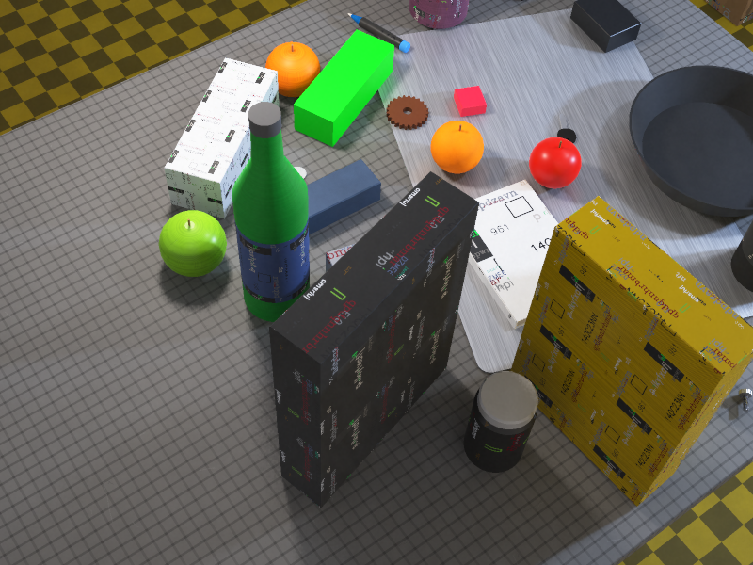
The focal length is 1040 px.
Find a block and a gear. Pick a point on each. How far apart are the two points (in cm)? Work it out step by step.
Block: pixel (344, 88), depth ≈ 132.0 cm
Gear: pixel (407, 119), depth ≈ 134.7 cm
Difference across the image ≈ 8.8 cm
Depth difference = 134.7 - 132.0 = 2.7 cm
Straight-line distance = √(difference across the image² + depth difference²) = √(8.8² + 2.7²) = 9.2 cm
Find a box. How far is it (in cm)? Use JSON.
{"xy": [218, 138], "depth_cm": 123.7}
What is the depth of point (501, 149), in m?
1.335
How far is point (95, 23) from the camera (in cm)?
249.7
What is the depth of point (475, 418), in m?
1.024
